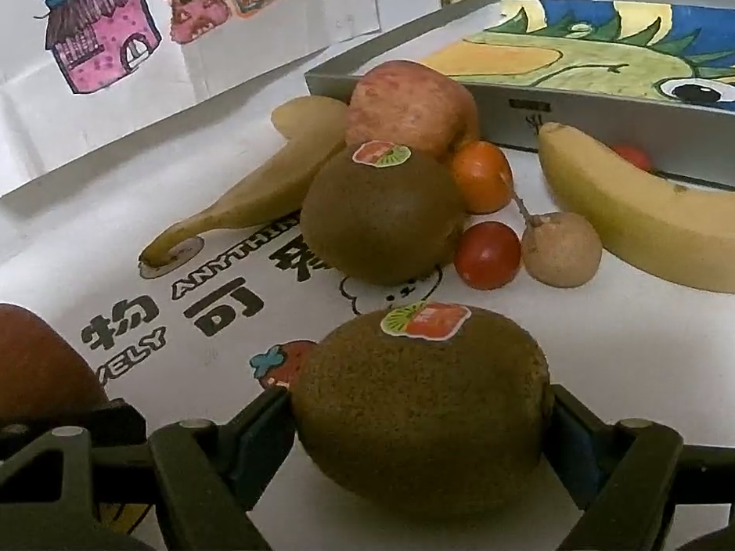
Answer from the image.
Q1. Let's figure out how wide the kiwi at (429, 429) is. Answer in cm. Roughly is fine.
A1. 5

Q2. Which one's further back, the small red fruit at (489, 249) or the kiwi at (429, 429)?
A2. small red fruit

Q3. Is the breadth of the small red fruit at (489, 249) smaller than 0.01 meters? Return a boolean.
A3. false

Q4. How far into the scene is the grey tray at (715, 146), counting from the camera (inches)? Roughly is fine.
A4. 9

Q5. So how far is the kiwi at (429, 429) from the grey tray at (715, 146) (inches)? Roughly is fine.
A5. 7

